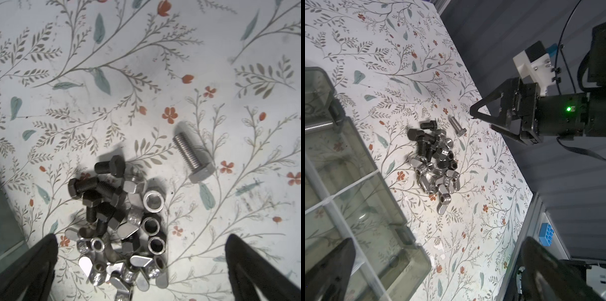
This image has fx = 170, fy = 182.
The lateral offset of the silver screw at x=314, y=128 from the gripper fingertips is 0.162 m to the left.
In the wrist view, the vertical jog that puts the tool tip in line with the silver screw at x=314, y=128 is 0.012 m up.
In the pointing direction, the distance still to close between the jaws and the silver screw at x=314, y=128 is 0.155 m.
